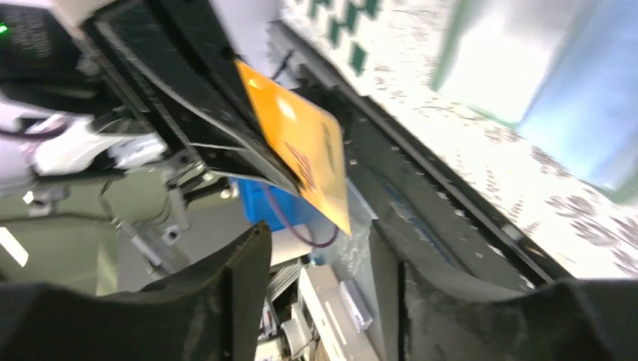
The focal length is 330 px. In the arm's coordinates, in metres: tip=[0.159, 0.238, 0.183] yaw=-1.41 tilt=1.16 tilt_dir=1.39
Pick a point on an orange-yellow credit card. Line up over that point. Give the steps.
Orange-yellow credit card: pixel (299, 127)
Where the gripper would land: (569, 149)
Error right in the image ≈ -0.011 m
Error up in the image ≈ 0.043 m
Image right, in the arm's axes = (cos(yaw), sin(yaw)) = (cos(-1.41), sin(-1.41)) = (0.160, -0.987)
Image up, in the arm's axes = (-sin(yaw), cos(yaw)) = (0.987, 0.160)
Move = error right × image right + error up × image up = -0.011 × (0.160, -0.987) + 0.043 × (0.987, 0.160) = (0.041, 0.018) m
New position = tip + move = (0.159, 0.238) + (0.041, 0.018) = (0.200, 0.256) m
Distance to move = √(0.041² + 0.018²) = 0.045 m
Lined up to begin with (within 0.02 m)? 0.045 ≥ 0.02, so no
